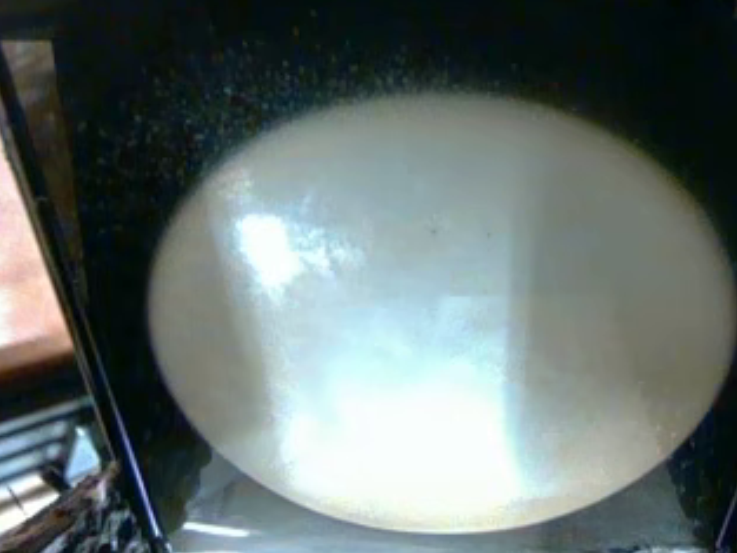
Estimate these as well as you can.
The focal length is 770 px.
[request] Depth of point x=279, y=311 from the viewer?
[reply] 7.4 centimetres
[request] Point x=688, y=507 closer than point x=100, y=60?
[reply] No
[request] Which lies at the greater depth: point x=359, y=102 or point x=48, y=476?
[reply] Point x=48, y=476
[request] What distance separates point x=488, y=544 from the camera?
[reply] 9.0 centimetres
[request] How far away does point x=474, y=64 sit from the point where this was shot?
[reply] 5.9 centimetres
